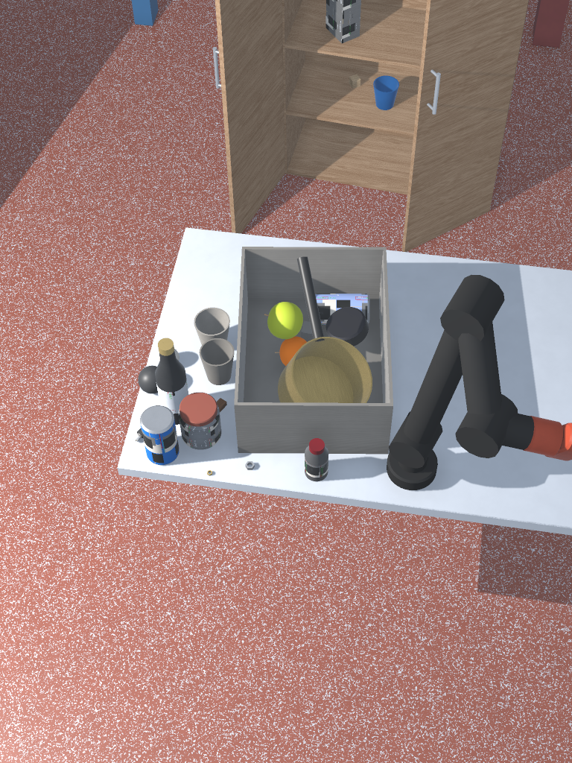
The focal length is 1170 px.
Q1. Which sits closer to the camera, the surface at (388, 159) or the cup at (217, 360), in this frame?
A1. It's the cup at (217, 360).

Q2. Camera distance of the surface at (291, 350)?
A2. Somewhere near 7.9ft.

Q3. Could you estimate how far the surface at (503, 513) is from the camera?
A3. That's 7.4ft.

Q4. How much distance separates the camera from the surface at (407, 322)?
A4. 8.3ft from the camera.

Q5. Report the depth difference of the surface at (215, 568) with respect to the can at (159, 434).
A5. Approximately 2.8ft.

Q6. What's the depth to the bottle at (170, 378)?
A6. I'd estimate 7.5ft.

Q7. Report the depth value at the surface at (36, 153).
A7. Its depth is about 13.1ft.

Q8. Please give distance of the cup at (217, 360) from the can at (159, 434).
A8. That's roughly 0.9ft.

